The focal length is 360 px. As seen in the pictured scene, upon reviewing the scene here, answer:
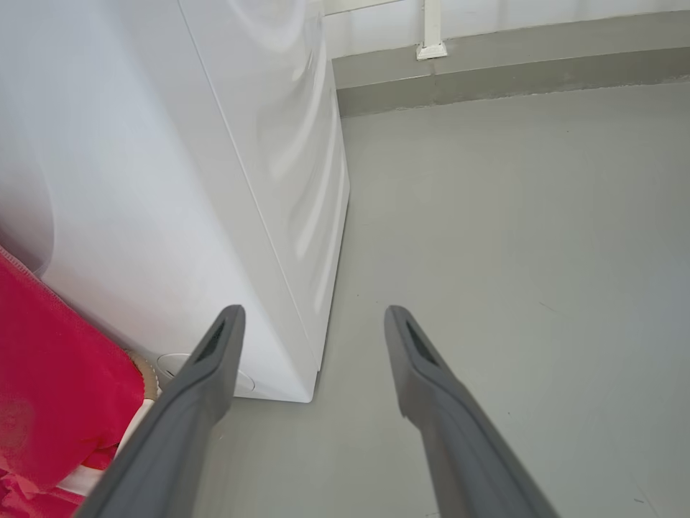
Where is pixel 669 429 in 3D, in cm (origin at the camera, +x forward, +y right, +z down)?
(35.0, 30.1, 15.9)

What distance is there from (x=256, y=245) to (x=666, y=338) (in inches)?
17.76

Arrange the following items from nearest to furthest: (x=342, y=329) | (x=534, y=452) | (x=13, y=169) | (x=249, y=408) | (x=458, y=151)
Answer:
(x=13, y=169), (x=534, y=452), (x=249, y=408), (x=342, y=329), (x=458, y=151)

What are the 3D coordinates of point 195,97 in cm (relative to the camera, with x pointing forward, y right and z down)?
(17.8, -7.9, -8.6)

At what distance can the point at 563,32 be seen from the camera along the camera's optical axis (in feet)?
2.924

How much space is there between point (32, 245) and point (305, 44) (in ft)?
1.102

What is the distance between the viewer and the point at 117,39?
0.427 feet

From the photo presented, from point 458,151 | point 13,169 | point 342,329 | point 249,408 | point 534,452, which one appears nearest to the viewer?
point 13,169

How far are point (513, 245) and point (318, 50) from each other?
1.253 ft

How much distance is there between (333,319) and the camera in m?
0.489

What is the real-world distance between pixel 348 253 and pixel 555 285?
0.925 feet

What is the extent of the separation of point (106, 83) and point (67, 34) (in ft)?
0.071

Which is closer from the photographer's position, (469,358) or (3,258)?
(3,258)

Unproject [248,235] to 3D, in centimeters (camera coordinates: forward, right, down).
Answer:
(24.1, -6.8, -1.6)

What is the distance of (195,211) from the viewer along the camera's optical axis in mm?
192

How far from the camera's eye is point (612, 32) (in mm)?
850

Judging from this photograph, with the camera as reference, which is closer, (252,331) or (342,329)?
(252,331)

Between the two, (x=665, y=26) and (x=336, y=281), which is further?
(x=665, y=26)

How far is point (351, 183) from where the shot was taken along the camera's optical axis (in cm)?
71.5

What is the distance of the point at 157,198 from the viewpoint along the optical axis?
0.613 feet

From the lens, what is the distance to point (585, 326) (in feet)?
1.428

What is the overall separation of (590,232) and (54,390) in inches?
26.02

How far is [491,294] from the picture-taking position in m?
0.485
